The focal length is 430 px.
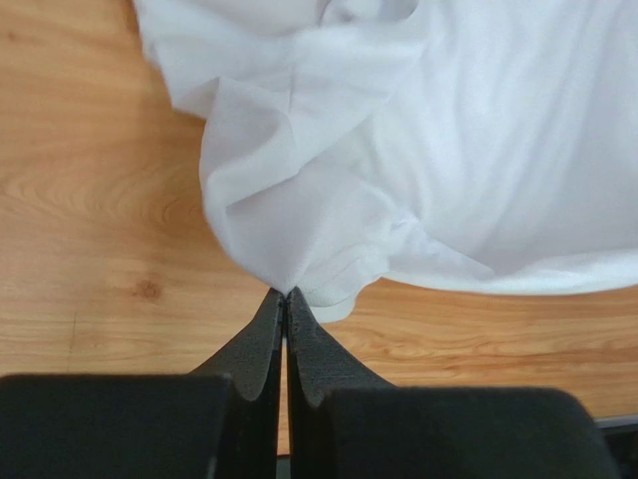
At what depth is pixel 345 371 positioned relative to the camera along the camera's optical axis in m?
0.080

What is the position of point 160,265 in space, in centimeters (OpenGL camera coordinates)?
(-9.9, -1.6, -26.2)

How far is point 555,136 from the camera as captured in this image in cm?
38.1

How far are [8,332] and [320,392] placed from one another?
0.238m

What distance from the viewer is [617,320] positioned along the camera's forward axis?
467 millimetres

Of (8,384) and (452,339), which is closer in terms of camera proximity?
(8,384)

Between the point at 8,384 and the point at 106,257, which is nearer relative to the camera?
the point at 8,384

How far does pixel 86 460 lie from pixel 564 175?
0.424 m

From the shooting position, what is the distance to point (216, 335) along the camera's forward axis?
28.0 centimetres

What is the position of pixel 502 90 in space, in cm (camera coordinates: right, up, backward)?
(14.6, 12.0, -35.6)

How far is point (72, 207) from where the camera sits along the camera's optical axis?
0.239 meters

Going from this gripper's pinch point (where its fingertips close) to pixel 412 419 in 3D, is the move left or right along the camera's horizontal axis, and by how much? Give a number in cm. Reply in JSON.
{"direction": "right", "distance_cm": 1.9}

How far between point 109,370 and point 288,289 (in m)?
0.166

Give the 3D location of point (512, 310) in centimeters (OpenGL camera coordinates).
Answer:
(17.3, -6.4, -39.9)

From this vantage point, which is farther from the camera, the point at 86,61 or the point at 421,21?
the point at 421,21

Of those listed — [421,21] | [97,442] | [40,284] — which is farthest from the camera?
[421,21]

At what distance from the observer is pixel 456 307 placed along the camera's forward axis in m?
0.371

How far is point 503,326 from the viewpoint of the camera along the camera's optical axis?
0.395m

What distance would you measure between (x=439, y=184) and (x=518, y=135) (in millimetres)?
90

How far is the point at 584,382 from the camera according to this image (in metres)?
0.449

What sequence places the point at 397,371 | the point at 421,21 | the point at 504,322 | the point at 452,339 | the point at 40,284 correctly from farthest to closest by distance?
the point at 504,322, the point at 452,339, the point at 397,371, the point at 421,21, the point at 40,284

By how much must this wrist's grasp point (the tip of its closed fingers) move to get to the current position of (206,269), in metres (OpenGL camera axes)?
(-0.062, 0.001, -0.127)

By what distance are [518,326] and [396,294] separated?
140 millimetres

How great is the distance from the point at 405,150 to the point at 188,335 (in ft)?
0.653

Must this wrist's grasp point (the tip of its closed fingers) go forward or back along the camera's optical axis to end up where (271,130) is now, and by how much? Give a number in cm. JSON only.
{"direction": "forward", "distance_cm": 7.5}

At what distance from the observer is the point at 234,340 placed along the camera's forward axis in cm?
9.6

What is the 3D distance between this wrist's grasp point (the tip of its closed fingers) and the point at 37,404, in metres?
0.119
